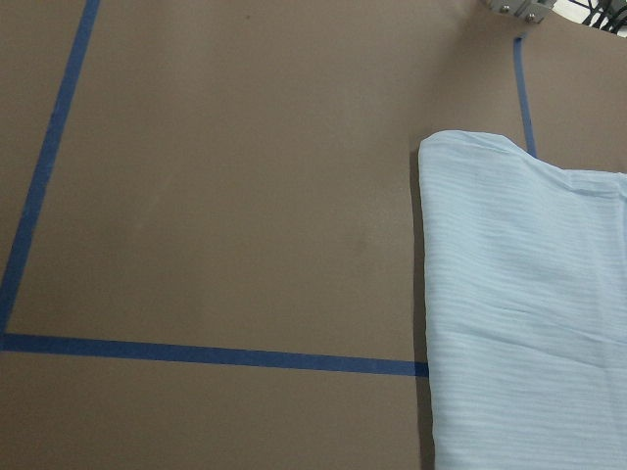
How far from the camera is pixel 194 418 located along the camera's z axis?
273mm

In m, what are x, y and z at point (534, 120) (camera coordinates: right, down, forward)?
(0.214, -0.113, 0.442)

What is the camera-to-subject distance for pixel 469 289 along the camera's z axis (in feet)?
1.167

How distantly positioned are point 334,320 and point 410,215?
109 mm

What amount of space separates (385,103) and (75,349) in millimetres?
302

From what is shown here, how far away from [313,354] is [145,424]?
0.362ft

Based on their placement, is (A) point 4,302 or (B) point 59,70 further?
(B) point 59,70

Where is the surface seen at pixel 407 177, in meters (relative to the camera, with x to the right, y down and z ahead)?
(0.077, -0.050, 0.377)

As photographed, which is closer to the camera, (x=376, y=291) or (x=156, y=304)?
(x=156, y=304)

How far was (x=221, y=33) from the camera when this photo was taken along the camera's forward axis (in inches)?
14.79

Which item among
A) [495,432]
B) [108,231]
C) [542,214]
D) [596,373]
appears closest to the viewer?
[108,231]

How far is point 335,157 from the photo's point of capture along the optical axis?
1.196ft

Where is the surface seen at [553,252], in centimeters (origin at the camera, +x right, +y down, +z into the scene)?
(20.5, 1.2, 39.0)

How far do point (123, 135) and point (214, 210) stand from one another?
0.272 ft

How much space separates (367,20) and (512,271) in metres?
0.263

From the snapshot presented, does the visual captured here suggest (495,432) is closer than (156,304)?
No

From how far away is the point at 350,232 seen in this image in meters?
0.345

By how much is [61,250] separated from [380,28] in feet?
1.091

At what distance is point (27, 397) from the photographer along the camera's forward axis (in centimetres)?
25.4

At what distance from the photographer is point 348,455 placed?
290mm

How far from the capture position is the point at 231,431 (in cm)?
27.7

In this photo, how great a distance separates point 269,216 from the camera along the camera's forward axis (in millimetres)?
331

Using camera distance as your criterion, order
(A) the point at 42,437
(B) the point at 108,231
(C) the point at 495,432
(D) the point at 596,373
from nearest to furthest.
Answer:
(A) the point at 42,437 < (B) the point at 108,231 < (C) the point at 495,432 < (D) the point at 596,373
